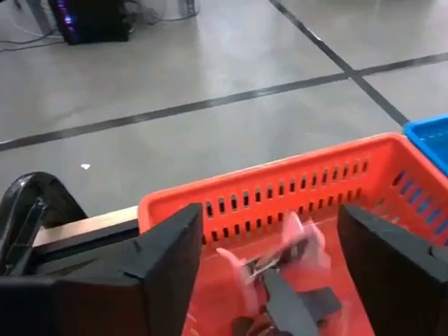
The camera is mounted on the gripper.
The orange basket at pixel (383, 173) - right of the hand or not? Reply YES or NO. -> YES.
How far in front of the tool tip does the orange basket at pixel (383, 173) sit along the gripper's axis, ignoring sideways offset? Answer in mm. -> Around 78 millimetres.
